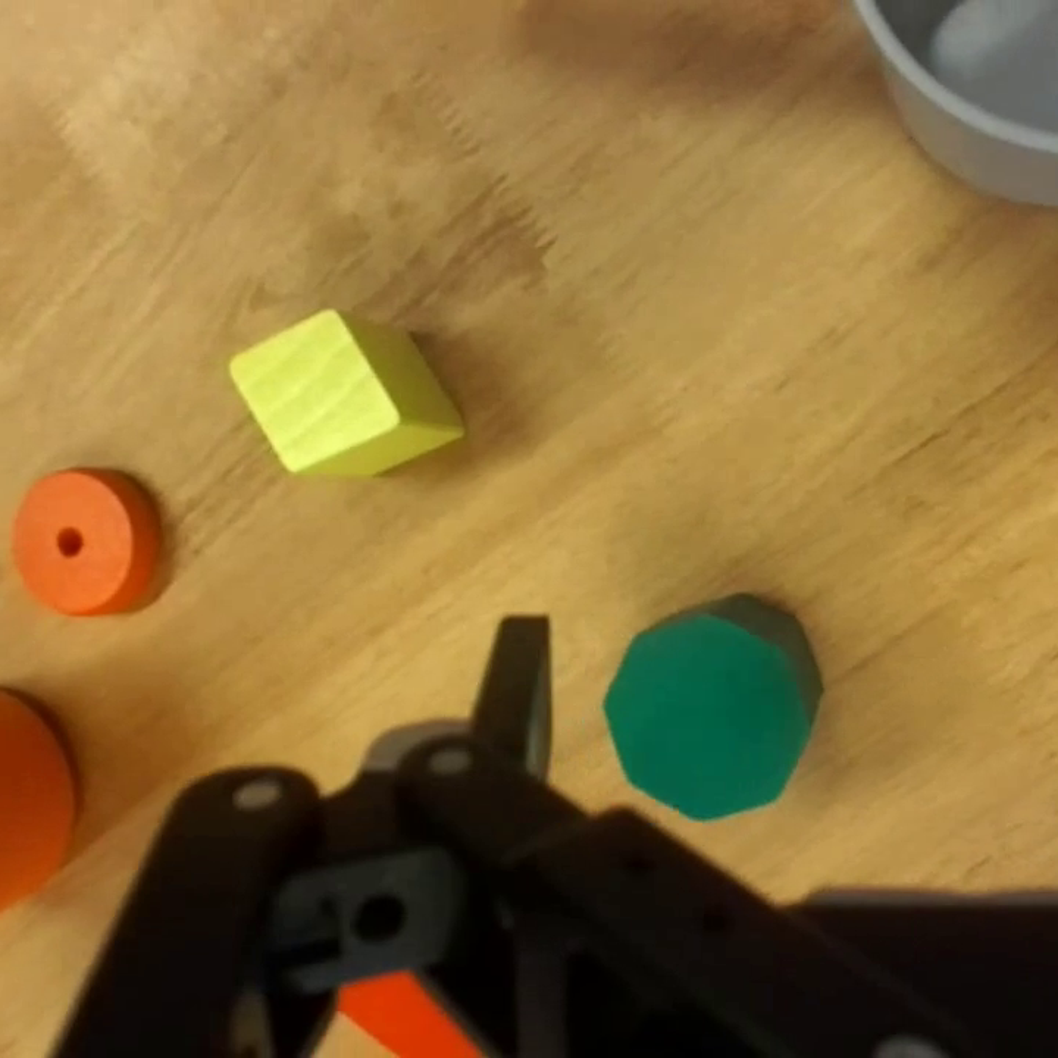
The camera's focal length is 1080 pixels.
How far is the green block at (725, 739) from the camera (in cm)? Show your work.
True span ≈ 3.8 cm
Edges: (687, 610), (747, 810)
Span in pixels = √((747 - 687)² + (810 - 610)²) = 209 px
Distance = focal length × true span / span in pixels = 1080 × 3.8 / 209 = 19.6 cm
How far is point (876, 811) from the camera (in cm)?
23.0
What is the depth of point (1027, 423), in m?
0.220
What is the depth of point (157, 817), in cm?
27.6
